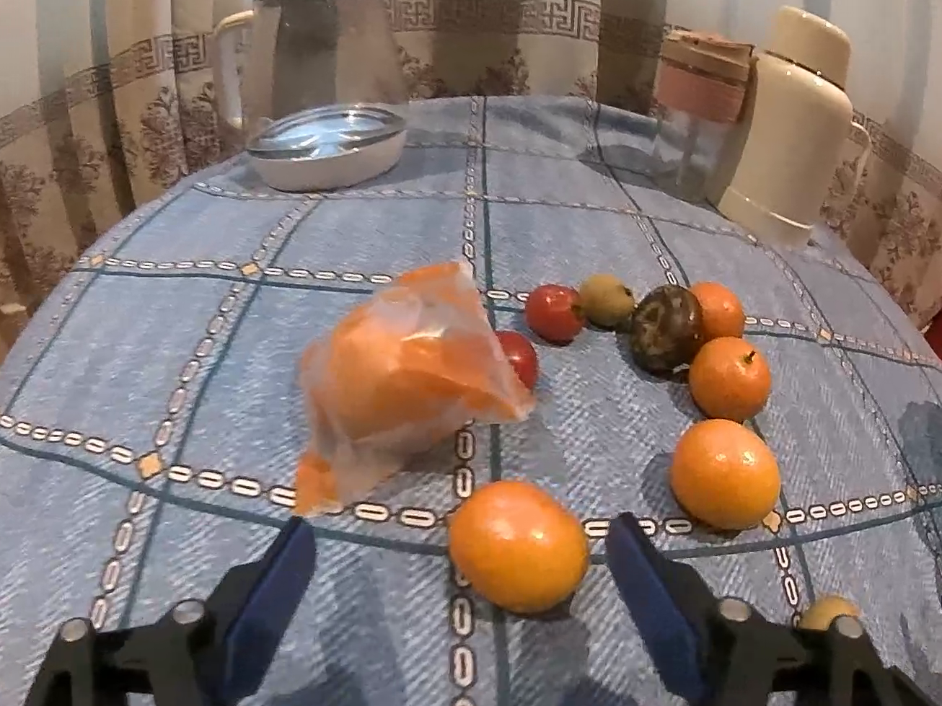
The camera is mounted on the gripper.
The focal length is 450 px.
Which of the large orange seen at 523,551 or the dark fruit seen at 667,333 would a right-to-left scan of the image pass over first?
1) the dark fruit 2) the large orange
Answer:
1) the dark fruit
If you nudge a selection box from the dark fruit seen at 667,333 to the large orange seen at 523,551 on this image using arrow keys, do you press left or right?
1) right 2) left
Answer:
2) left
